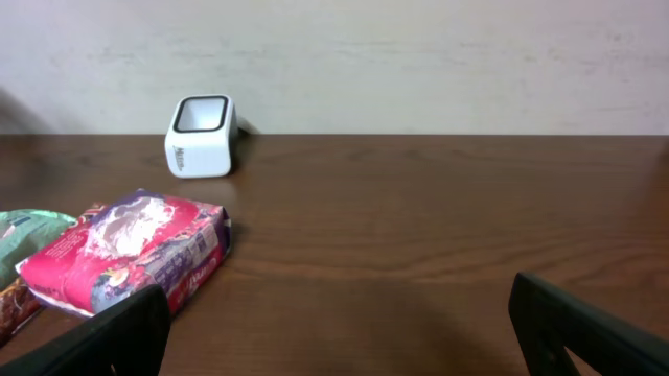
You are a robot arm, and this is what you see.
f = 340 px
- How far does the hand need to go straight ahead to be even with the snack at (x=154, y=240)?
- About 16.9 cm.
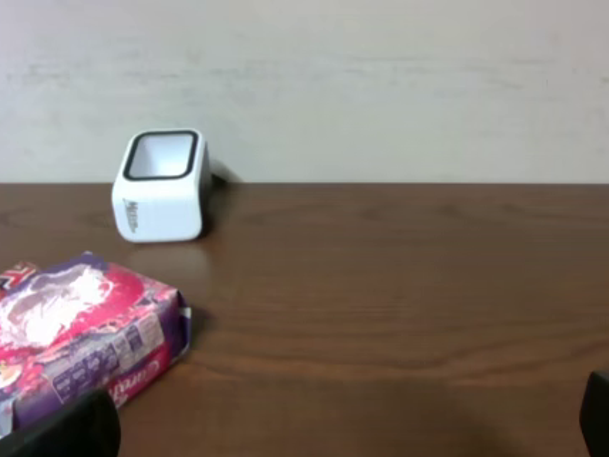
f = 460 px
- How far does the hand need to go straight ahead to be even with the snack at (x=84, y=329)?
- About 16.5 cm.
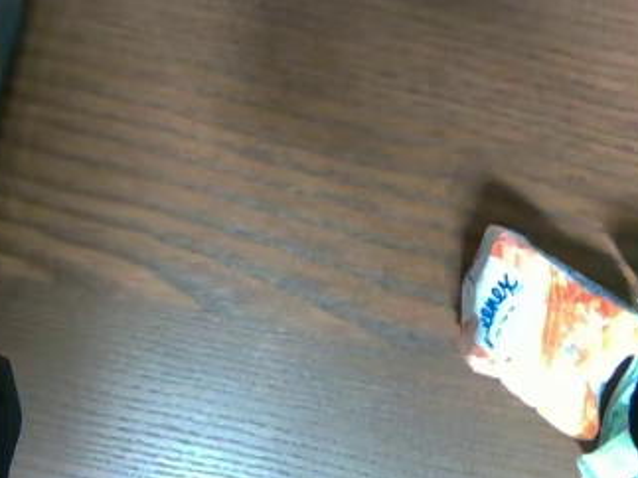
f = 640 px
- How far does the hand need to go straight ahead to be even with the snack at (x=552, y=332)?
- About 9.9 cm.
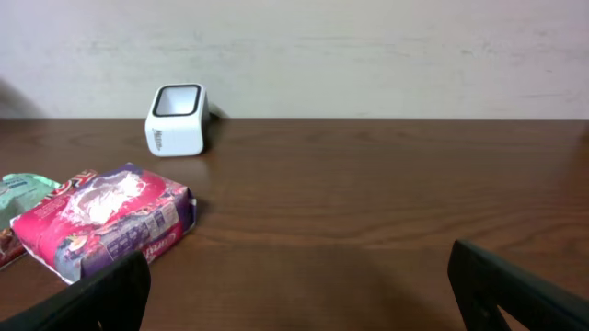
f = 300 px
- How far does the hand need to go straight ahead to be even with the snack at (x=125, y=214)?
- About 16.3 cm.
